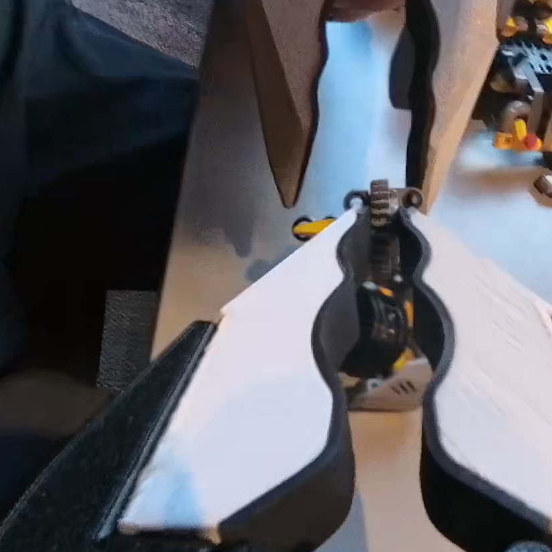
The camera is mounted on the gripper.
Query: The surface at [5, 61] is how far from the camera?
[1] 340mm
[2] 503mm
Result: 1
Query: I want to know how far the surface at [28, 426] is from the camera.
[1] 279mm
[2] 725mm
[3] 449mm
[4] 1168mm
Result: 1
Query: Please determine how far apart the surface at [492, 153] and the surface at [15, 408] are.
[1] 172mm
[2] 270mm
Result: 2
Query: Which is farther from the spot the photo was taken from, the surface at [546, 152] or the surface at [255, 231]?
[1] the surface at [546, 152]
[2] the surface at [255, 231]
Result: 1
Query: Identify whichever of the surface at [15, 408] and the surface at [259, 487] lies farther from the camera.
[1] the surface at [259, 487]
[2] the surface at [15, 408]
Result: 2
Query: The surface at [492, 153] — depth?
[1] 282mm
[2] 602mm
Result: 1
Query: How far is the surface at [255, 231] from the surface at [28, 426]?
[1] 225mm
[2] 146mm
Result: 2
